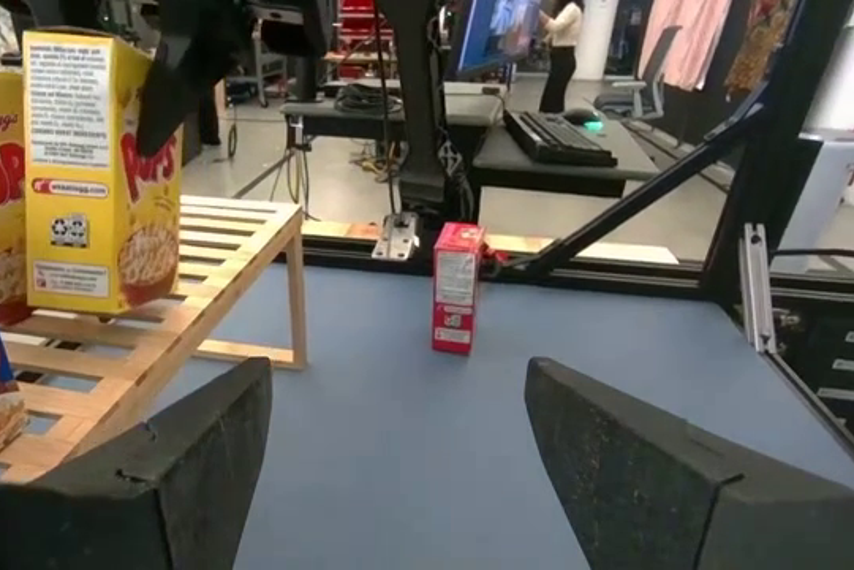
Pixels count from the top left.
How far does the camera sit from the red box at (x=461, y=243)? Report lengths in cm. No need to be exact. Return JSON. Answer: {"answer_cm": 50}
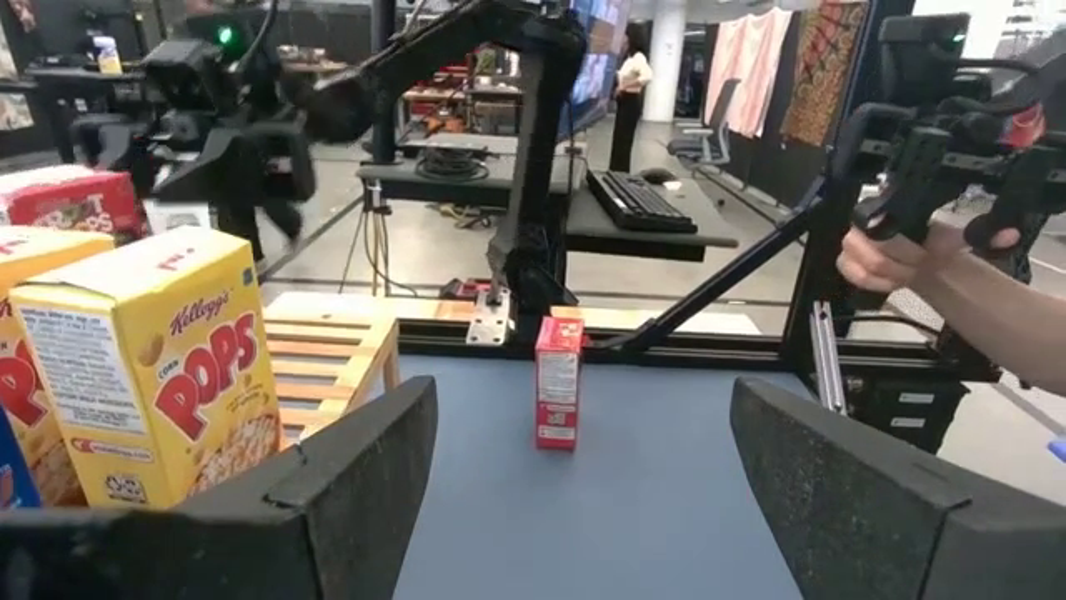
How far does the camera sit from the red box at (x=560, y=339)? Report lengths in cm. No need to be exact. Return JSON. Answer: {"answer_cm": 52}
